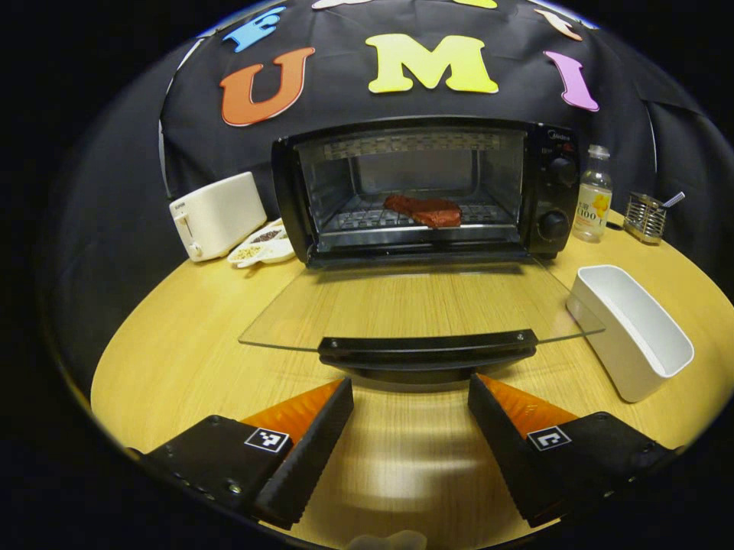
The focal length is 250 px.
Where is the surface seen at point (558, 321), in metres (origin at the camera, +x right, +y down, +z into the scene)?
(0.167, 0.048, 0.163)

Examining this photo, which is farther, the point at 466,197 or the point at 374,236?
the point at 466,197

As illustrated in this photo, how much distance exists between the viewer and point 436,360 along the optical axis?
0.129m

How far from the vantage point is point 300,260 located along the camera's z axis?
31.1cm

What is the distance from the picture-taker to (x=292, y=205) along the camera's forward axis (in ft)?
0.877

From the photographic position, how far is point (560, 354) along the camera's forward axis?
135 mm

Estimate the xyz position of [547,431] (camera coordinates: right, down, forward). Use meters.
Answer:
(0.064, 0.069, 0.054)

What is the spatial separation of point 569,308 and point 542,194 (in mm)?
138

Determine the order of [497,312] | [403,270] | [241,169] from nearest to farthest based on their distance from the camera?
[497,312] < [403,270] < [241,169]

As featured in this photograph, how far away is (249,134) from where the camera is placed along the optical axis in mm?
499

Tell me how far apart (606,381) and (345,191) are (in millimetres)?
466

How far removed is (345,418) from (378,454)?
33 mm

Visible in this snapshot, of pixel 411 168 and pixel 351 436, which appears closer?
pixel 351 436

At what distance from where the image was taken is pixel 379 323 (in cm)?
22.0

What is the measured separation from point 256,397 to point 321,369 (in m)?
0.065

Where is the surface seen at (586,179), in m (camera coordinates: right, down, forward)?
(0.321, -0.174, 0.229)

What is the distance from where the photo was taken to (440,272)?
0.276 m

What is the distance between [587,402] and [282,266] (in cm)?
40.4

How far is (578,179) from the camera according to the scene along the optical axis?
0.173m

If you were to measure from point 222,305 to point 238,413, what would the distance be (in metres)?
0.190

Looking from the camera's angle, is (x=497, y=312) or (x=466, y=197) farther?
(x=466, y=197)

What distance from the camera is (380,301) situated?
250mm

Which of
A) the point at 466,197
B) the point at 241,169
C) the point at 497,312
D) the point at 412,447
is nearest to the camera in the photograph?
the point at 412,447
